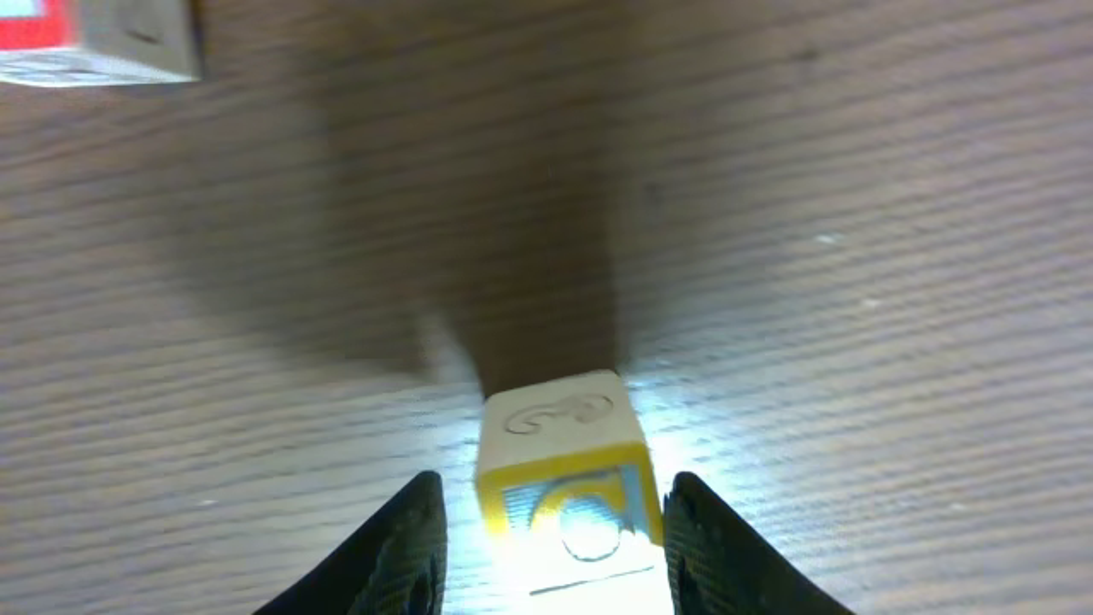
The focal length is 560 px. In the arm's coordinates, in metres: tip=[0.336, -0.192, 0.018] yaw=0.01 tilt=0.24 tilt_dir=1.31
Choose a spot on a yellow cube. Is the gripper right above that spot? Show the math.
Yellow cube: pixel (569, 496)
Where the gripper would land: (545, 505)
Offset right in the picture ≈ 0.004 m
Offset up in the picture ≈ 0.005 m
Picture right, in the arm's axes = (cos(yaw), sin(yaw)) = (cos(0.01), sin(0.01)) = (1.000, 0.010)
Picture up, in the arm's axes = (-sin(yaw), cos(yaw)) = (-0.010, 1.000)
Move = offset right × picture right + offset up × picture up = 0.004 × (1.000, 0.010) + 0.005 × (-0.010, 1.000) = (0.004, 0.005) m
New position = tip + move = (0.336, -0.192) + (0.004, 0.005) = (0.340, -0.187) m
Length of the move = √(0.004² + 0.005²) = 0.006 m
Lined up (within 0.02 m)? 0.006 < 0.02, so yes
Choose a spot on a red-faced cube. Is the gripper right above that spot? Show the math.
Red-faced cube: pixel (94, 40)
Where the gripper would land: (545, 505)
Offset right in the picture ≈ -0.062 m
Offset up in the picture ≈ 0.073 m
Picture right, in the arm's axes = (cos(yaw), sin(yaw)) = (cos(0.01), sin(0.01)) = (1.000, 0.010)
Picture up, in the arm's axes = (-sin(yaw), cos(yaw)) = (-0.010, 1.000)
Move = offset right × picture right + offset up × picture up = -0.062 × (1.000, 0.010) + 0.073 × (-0.010, 1.000) = (-0.063, 0.072) m
New position = tip + move = (0.336, -0.192) + (-0.063, 0.072) = (0.273, -0.120) m
Length of the move = √((-0.063)² + 0.072²) = 0.096 m
Lined up (within 0.02 m)? 0.096 ≥ 0.02, so no
